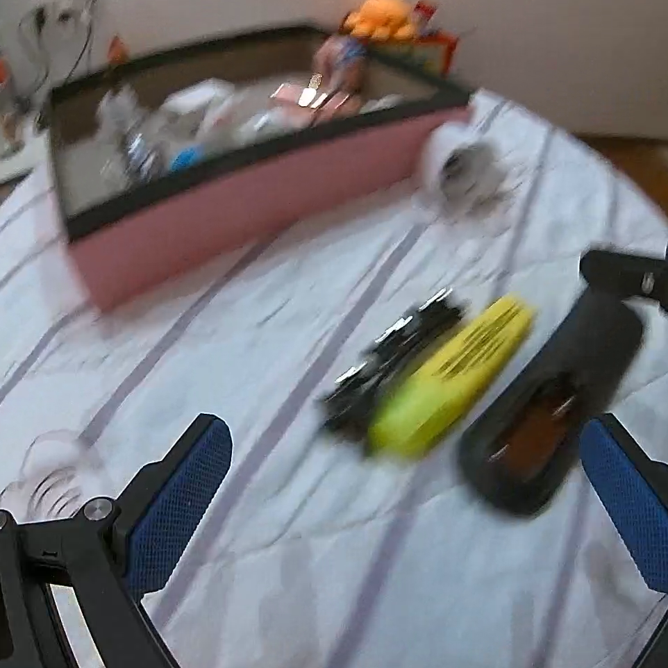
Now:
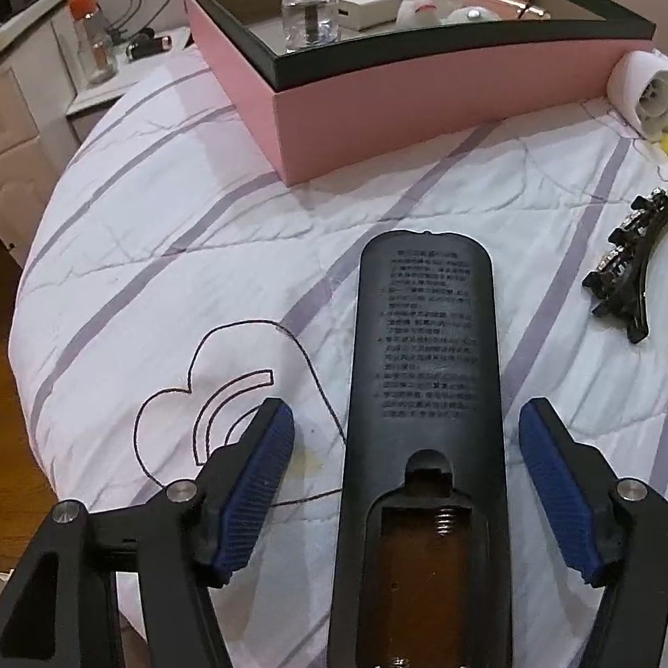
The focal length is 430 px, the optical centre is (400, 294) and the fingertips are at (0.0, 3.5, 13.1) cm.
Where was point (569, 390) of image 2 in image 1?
[288, 498]
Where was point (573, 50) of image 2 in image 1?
[370, 141]
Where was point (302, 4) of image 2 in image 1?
[113, 136]
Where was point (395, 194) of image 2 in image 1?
[170, 321]
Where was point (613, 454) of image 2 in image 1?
[326, 554]
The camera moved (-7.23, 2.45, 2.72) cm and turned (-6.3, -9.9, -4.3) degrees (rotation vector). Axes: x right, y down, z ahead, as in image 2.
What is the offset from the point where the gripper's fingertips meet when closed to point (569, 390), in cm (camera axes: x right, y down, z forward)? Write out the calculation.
Same point in image 1: (288, 498)
Lens distortion: too large to triangulate
Depth by eye ≈ 12.4 cm
Right of the camera ≈ 5.3 cm
Down from the camera ≈ 3.0 cm
From the fingertips = (right, down, depth) - fingertips = (5.3, 3.0, 12.4) - (0.0, 3.5, 13.1) = (5.3, -0.5, -0.7) cm
If I closed now, would that point be between the fingertips? no
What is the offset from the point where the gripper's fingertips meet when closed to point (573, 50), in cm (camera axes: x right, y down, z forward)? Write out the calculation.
Same point in image 1: (370, 141)
Lens distortion: too large to triangulate
Depth by eye ≈ 19.8 cm
Right of the camera ≈ 9.7 cm
Down from the camera ≈ -13.7 cm
From the fingertips = (right, down, depth) - fingertips = (9.7, -13.7, 19.8) - (0.0, 3.5, 13.1) = (9.7, -17.2, 6.7) cm
If I closed now, would that point be between the fingertips? no
